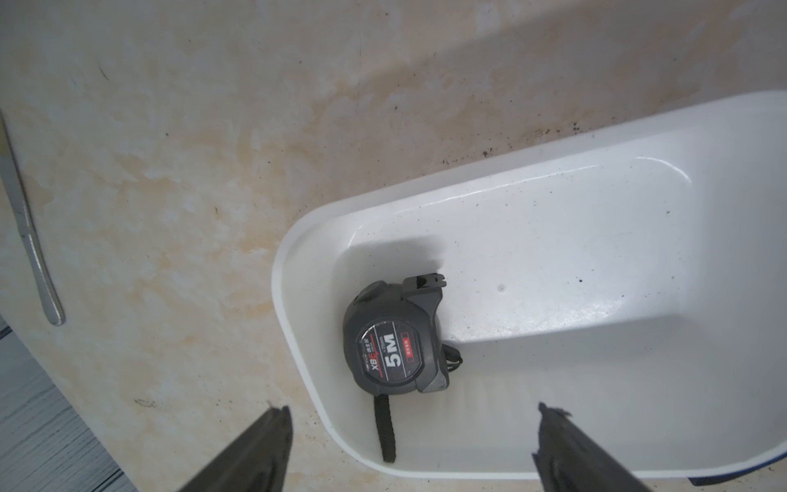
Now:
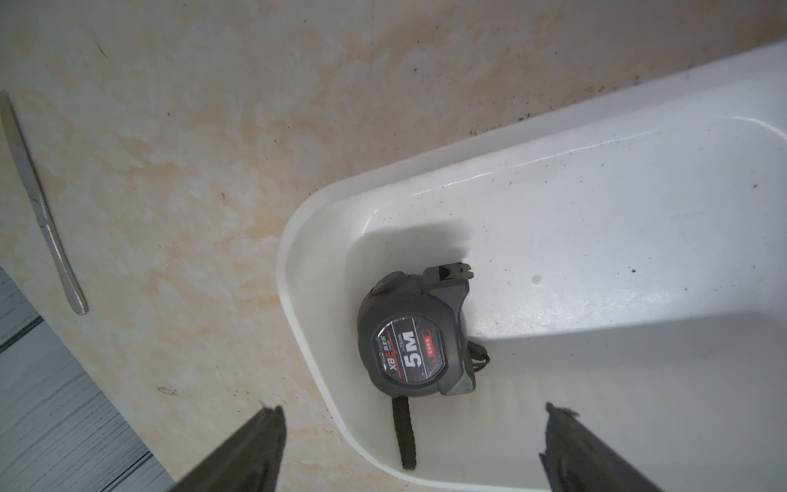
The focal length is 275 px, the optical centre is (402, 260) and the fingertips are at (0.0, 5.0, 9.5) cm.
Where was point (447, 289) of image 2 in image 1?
[423, 296]
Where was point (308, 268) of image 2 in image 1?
[300, 277]
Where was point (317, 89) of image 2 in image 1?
[309, 119]
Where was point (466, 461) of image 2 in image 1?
[442, 453]
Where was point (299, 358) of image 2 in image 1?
[286, 363]
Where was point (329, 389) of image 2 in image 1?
[316, 388]
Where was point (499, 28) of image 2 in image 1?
[465, 78]
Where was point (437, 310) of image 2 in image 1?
[415, 314]
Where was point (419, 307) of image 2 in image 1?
[398, 312]
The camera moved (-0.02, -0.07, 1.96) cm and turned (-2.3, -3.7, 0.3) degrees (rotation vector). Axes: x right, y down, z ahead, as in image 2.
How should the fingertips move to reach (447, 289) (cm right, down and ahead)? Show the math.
Match in image 1: (423, 296)
Lens distortion: small
Without the rotation = (423, 296) rotated by (2.3, 3.7, -0.3) degrees = (441, 285)
Shift in x = 441 − 447 = -6 px, too small to triangulate
Depth by eye ≈ 14.3 cm
Right of the camera = (x − centre x) × depth / focal length = (447 − 402) × 14.3 / 275 = 2.3 cm
Down from the camera = (y − centre y) × depth / focal length = (289 − 260) × 14.3 / 275 = 1.5 cm
Offset = (right, down, depth) − fingertips = (2.3, 1.5, 14.3) − (0.0, 5.0, 9.5) = (2.3, -3.5, 4.8) cm
Between the fingers? no
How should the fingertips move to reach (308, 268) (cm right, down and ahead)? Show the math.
Match in image 1: (300, 277)
Lens distortion: small
Without the rotation = (300, 277) rotated by (2.3, 3.7, -0.3) degrees = (320, 266)
Shift in x = 320 − 308 = 12 px
Pixels from centre = 320 − 402 = -82 px
Depth = (focal length × move right − pixels from centre × move ahead) / shift = (275 × (-0.02) − (-82) × 1.96) / 12 = (-5.5 − (-160.72)) / 12 = 155.22 / 12 = 12.9 cm
Right of the camera = (x − centre x) × depth / focal length = (308 − 402) × 12.9 / 275 = -4.4 cm
Down from the camera = (y − centre y) × depth / focal length = (268 − 260) × 12.9 / 275 = 0.4 cm
Offset = (right, down, depth) − fingertips = (-4.4, 0.4, 12.9) − (0.0, 5.0, 9.5) = (-4.4, -4.6, 3.4) cm
Between the fingers? no
